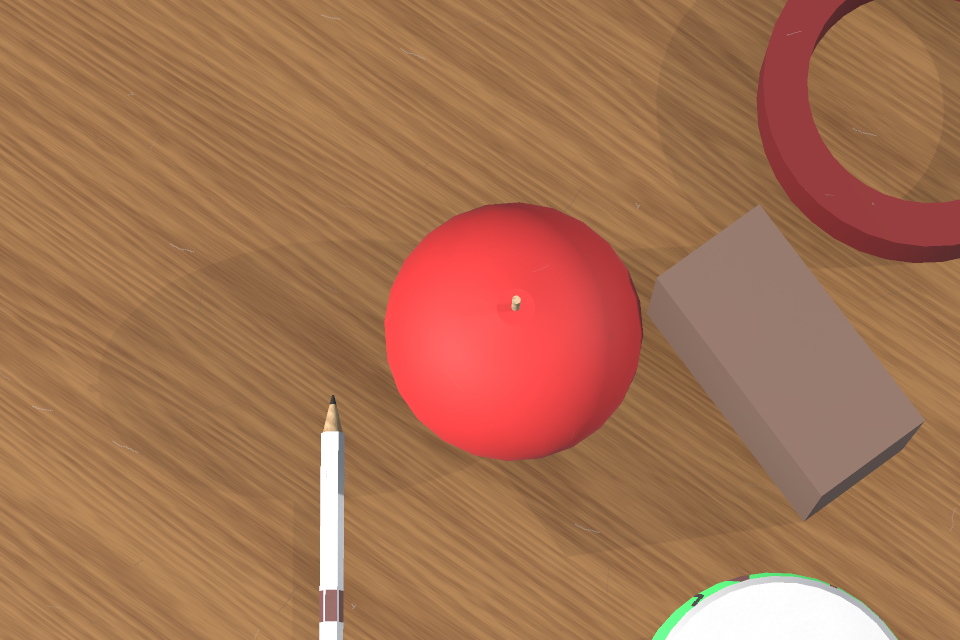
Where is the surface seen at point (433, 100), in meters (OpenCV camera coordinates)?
(-0.015, -0.071, 1.106)

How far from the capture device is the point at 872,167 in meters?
1.103

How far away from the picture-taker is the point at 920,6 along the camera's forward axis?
111.4cm

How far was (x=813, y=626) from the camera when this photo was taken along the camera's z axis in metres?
0.930

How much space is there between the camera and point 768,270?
1.041 meters

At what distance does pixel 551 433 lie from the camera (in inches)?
40.62

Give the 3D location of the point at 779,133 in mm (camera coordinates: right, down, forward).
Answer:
(94, -59, 1080)

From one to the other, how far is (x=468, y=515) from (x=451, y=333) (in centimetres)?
8.2

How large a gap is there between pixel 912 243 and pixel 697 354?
7.8cm

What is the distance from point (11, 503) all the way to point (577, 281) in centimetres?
19.7

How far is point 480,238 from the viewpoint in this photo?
102.9 cm

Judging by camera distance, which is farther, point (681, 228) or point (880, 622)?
point (681, 228)

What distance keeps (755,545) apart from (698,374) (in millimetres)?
57

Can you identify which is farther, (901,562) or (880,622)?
(901,562)

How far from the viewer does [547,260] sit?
1.024 meters

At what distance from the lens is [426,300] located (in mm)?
1027

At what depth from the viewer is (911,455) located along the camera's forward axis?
1.084 metres

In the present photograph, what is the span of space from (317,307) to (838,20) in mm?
193

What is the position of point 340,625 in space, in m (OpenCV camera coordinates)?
(-0.043, 0.095, 1.067)

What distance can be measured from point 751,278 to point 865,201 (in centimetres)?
5.8
